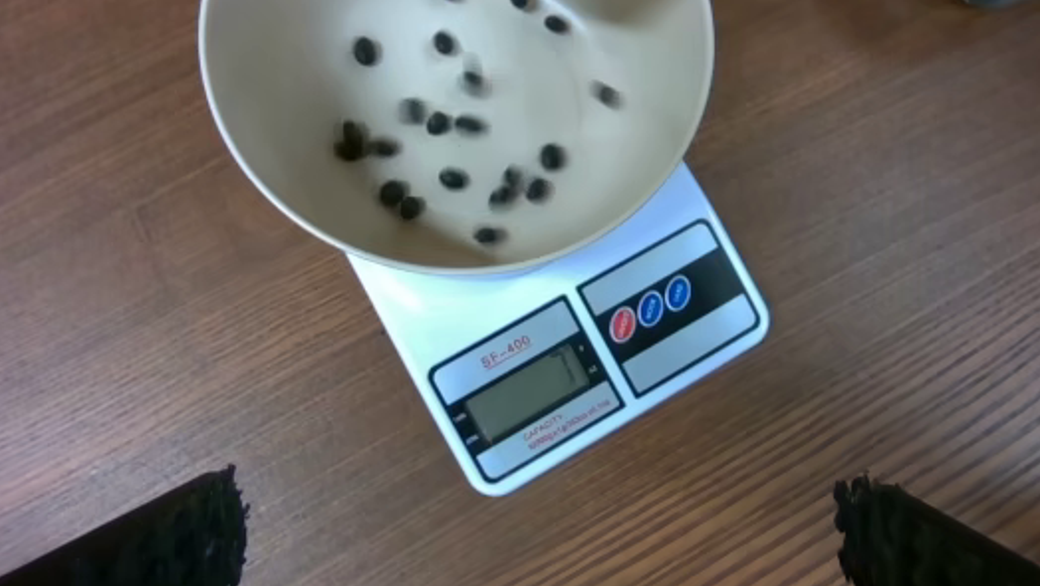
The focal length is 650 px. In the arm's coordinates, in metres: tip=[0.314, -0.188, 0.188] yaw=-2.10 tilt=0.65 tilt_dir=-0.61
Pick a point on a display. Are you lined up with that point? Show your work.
Display: pixel (548, 380)
Going straight down, the gripper lands at: (528, 443)
Error right in the image: about 0.008 m
Error up in the image: about 0.026 m
Image right, in the arm's axes = (cos(yaw), sin(yaw)) = (cos(-2.10), sin(-2.10)) = (-0.505, -0.863)
Image up, in the arm's axes = (-sin(yaw), cos(yaw)) = (0.863, -0.505)
Move = error right * image right + error up * image up = 0.008 * (-0.505, -0.863) + 0.026 * (0.863, -0.505) = (0.018, -0.020) m
New position = tip + move = (0.314, -0.188) + (0.018, -0.020) = (0.332, -0.208) m
Length of the move = sqrt(0.018^2 + (-0.020)^2) = 0.027 m
Lined up (within 0.02 m)? 0.027 >= 0.02, so no
